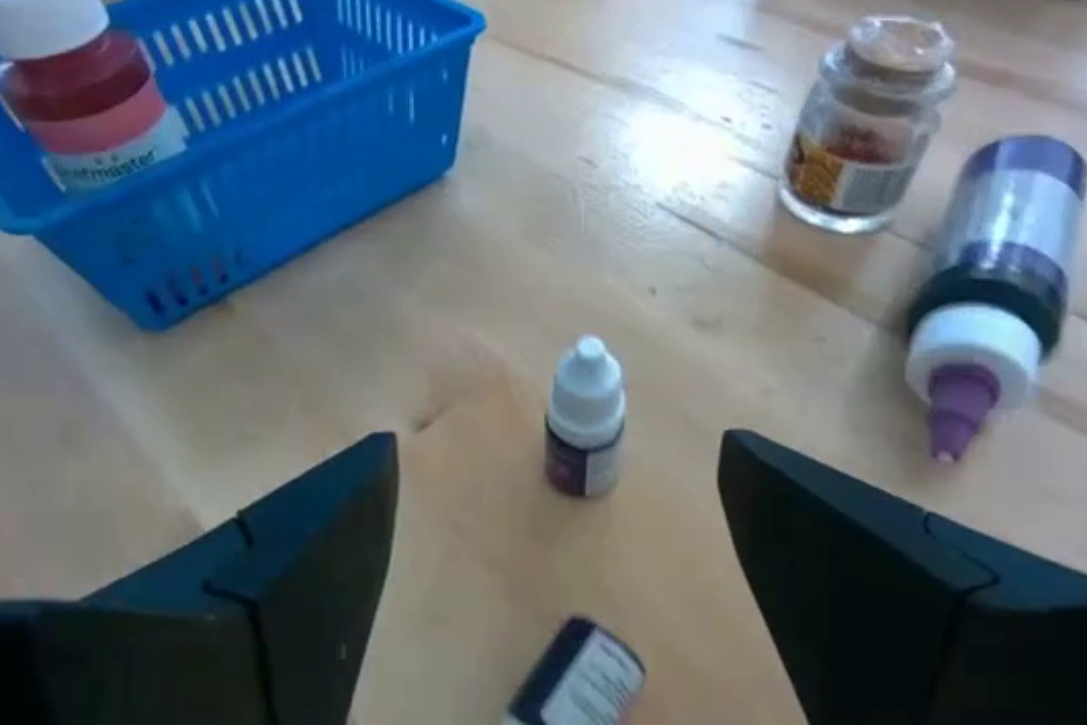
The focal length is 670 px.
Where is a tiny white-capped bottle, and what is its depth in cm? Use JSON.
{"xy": [582, 416], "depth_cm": 14.6}
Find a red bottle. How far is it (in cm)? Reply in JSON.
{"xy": [66, 80], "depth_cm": 15.8}
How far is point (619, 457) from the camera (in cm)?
16.8
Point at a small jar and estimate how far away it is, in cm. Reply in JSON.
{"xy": [864, 123], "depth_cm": 20.0}
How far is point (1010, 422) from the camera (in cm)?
17.8
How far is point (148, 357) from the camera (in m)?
0.21
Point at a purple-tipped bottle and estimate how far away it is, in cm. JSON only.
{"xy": [989, 275], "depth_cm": 16.8}
